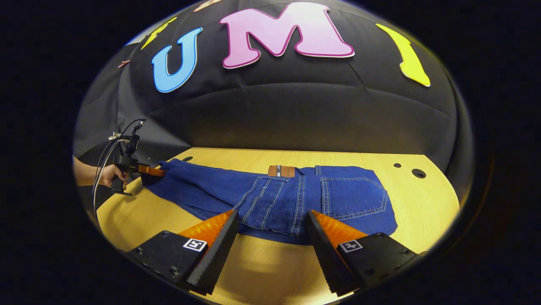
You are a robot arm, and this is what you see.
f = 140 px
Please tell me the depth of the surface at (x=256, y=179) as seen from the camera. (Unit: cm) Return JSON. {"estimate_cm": 26.4}
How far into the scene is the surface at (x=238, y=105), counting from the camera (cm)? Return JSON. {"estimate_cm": 37.3}
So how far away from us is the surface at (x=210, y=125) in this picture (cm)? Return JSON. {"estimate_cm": 45.2}
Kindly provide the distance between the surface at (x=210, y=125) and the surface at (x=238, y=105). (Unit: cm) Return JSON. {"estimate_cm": 15.4}
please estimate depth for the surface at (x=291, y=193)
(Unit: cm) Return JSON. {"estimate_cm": 20.9}
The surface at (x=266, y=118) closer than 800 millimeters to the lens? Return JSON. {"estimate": true}
